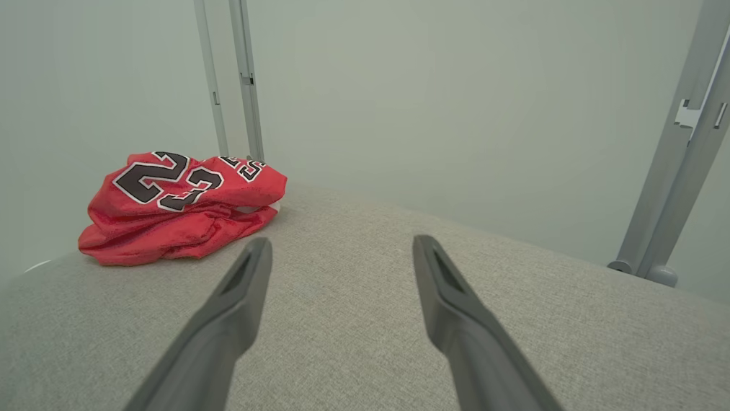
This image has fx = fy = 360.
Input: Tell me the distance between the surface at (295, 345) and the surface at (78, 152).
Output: about 80.4 cm
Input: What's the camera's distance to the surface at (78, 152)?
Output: about 74.9 cm
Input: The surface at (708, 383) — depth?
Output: about 24.3 cm
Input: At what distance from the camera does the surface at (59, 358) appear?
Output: about 26.1 cm
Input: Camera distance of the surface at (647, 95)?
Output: about 55.2 cm
